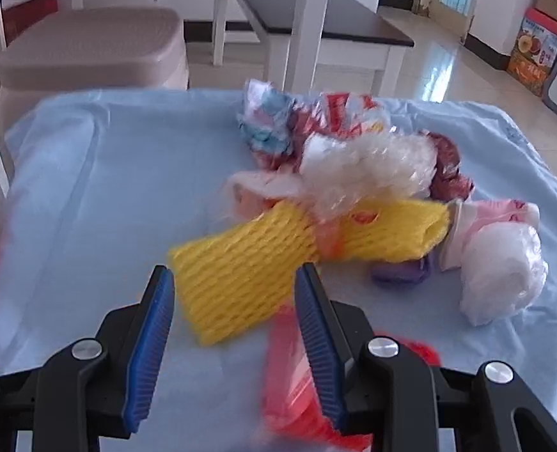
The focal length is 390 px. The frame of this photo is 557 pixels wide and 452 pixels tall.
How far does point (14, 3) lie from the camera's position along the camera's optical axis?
1.140 meters

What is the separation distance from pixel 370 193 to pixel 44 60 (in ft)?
1.533

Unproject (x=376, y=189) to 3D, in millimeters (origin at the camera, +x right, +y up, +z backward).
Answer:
(53, 19, -206)

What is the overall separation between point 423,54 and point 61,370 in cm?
253.4

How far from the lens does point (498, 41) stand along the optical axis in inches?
84.23

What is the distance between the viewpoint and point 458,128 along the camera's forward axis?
0.376 metres

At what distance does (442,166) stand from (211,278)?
17.8 centimetres

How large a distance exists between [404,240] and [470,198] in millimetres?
155

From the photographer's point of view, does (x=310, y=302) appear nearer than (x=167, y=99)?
Yes

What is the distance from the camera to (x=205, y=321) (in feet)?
0.623

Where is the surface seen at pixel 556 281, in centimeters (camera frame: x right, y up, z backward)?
(23.0, -5.3, -26.5)

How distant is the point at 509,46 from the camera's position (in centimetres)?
211.0

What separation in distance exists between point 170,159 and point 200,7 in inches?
64.11

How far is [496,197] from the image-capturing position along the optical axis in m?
0.331

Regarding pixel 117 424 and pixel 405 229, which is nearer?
pixel 117 424

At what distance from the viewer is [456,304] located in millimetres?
241

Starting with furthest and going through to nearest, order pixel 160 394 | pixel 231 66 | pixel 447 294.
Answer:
pixel 231 66 > pixel 447 294 > pixel 160 394

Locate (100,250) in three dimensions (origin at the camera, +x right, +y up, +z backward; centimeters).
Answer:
(-10.7, -1.7, -22.3)

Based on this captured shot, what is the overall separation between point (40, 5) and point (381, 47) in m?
1.374

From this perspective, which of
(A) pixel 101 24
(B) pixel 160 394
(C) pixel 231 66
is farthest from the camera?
(C) pixel 231 66

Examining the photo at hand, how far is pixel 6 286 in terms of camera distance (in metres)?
0.183

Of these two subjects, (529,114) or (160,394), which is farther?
(529,114)

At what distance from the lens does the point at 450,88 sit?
1834 millimetres
